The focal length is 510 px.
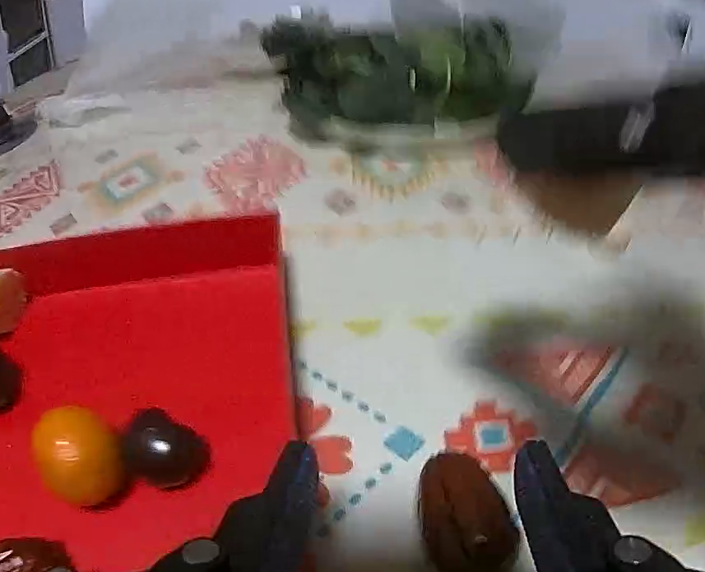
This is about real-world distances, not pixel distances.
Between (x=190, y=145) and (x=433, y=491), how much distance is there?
0.313 m

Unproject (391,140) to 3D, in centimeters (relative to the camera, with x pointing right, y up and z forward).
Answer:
(2.5, 10.0, 33.5)

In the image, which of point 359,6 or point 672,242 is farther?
point 359,6

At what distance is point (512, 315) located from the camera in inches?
9.21

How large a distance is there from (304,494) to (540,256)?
212 mm

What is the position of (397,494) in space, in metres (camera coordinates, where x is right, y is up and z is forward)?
(0.015, -0.074, 0.169)

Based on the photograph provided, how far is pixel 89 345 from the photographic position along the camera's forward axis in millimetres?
216

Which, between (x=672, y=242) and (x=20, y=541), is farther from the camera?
(x=672, y=242)

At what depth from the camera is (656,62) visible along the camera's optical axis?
0.425 m

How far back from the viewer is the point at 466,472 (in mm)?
151

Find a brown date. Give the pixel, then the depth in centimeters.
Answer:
(465, 529), 13.1 centimeters

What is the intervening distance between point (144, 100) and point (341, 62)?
20.5 centimetres

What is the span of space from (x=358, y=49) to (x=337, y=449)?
282 mm

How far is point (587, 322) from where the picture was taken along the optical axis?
0.231 m

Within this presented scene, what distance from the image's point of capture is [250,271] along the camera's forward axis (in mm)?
251

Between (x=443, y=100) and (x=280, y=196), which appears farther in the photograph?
(x=443, y=100)

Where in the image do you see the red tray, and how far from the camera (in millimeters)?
(159, 340), 219 millimeters

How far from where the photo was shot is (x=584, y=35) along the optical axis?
447 millimetres

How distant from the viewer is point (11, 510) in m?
0.153
